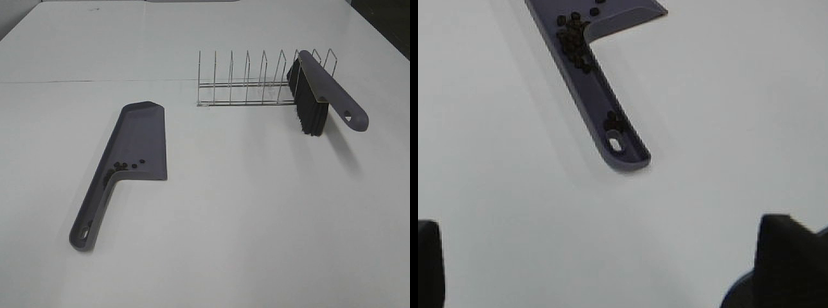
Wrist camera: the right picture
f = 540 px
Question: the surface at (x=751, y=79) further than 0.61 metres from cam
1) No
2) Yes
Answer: 1

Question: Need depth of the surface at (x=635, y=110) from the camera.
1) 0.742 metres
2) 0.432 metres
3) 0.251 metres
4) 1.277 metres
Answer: 2

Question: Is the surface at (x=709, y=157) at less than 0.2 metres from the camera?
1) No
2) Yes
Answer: 1

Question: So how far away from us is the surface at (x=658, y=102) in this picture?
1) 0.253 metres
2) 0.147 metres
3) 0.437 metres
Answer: 3

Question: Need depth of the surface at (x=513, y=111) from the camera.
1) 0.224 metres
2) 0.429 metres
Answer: 2

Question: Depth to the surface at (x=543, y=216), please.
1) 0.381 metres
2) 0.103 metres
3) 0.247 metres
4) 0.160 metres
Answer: 1

